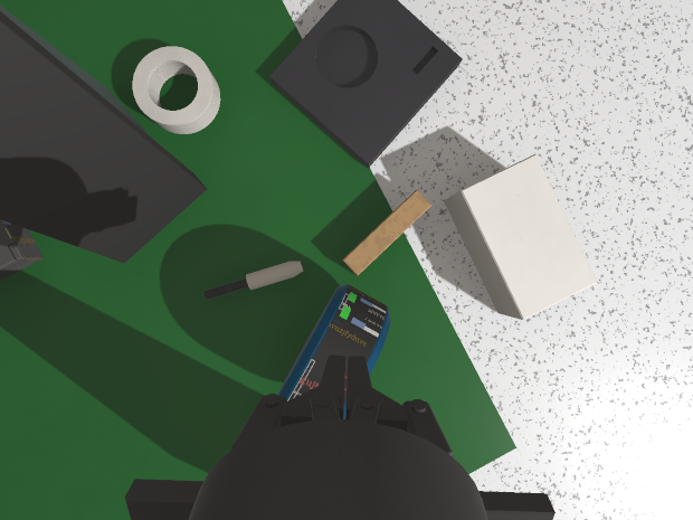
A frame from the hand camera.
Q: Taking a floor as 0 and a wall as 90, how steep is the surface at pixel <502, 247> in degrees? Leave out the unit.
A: 0
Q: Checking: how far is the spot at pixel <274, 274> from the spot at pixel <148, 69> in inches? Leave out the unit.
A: 6
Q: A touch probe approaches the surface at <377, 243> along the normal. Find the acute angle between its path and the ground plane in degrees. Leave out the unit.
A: 90
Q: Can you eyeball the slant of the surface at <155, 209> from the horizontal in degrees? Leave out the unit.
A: 72
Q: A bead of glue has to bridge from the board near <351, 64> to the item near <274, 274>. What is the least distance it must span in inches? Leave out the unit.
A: 3
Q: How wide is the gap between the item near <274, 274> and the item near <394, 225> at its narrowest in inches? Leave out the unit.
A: 1
